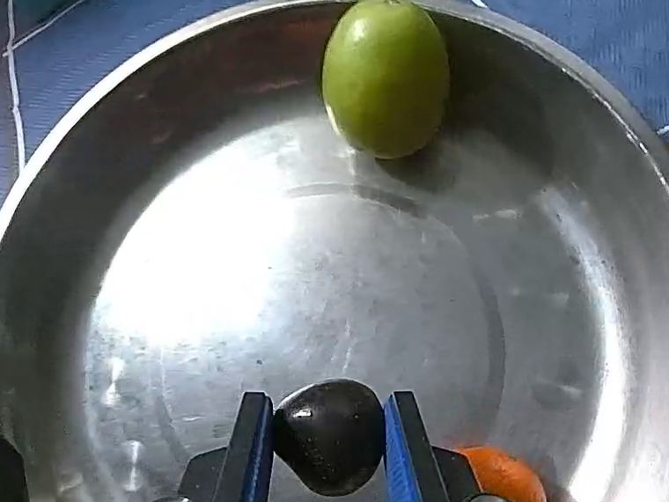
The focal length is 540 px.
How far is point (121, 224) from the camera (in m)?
0.195
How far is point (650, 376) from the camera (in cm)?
13.1
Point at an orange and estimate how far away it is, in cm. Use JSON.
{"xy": [505, 477], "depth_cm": 12.2}
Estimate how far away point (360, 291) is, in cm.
17.2
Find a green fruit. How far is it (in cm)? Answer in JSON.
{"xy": [386, 77], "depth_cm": 14.5}
